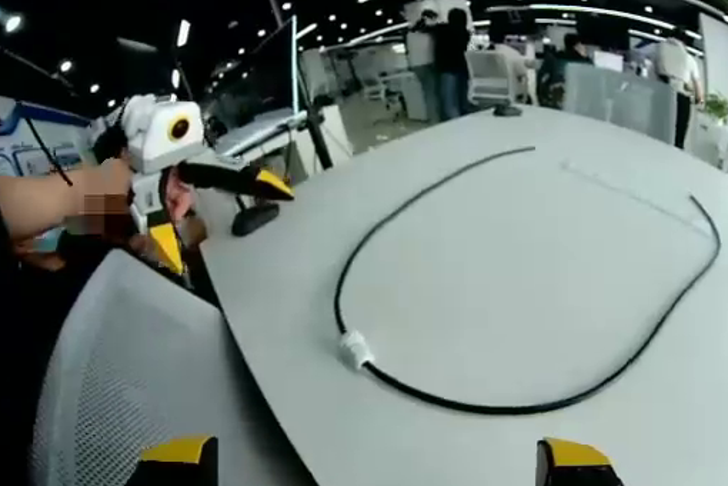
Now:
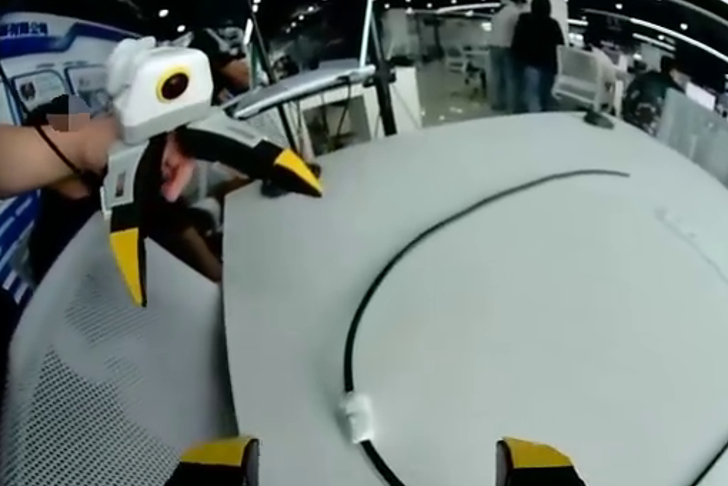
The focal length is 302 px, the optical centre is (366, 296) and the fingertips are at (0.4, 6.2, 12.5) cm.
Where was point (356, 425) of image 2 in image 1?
[356, 353]
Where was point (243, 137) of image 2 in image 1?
[230, 165]
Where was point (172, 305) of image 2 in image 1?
[183, 323]
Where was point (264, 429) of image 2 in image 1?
[283, 382]
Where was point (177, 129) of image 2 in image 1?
[179, 164]
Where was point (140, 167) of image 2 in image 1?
[160, 189]
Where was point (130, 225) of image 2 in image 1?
[165, 222]
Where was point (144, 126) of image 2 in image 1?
[158, 160]
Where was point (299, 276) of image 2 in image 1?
[283, 279]
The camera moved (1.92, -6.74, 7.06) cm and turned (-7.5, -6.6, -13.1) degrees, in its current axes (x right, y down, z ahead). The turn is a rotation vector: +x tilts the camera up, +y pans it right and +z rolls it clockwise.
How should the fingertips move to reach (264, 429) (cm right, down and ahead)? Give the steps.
Match in image 1: (283, 382)
Lens distortion: too large to triangulate
Depth ~ 19.4 cm
Right of the camera ~ -7.3 cm
Down from the camera ~ 9.6 cm
Offset = (right, down, depth) - fingertips = (-7.3, 9.6, 19.4) - (0.4, 6.2, 12.5) = (-7.7, 3.4, 6.9) cm
Between the fingers? no
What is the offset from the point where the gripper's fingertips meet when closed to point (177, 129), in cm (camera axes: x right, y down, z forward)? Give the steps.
Match in image 1: (179, 164)
Lens distortion: too large to triangulate
Depth ~ 18.1 cm
Right of the camera ~ -15.3 cm
Down from the camera ~ -13.5 cm
Offset = (right, down, depth) - fingertips = (-15.3, -13.5, 18.1) - (0.4, 6.2, 12.5) = (-15.7, -19.7, 5.6) cm
Between the fingers? no
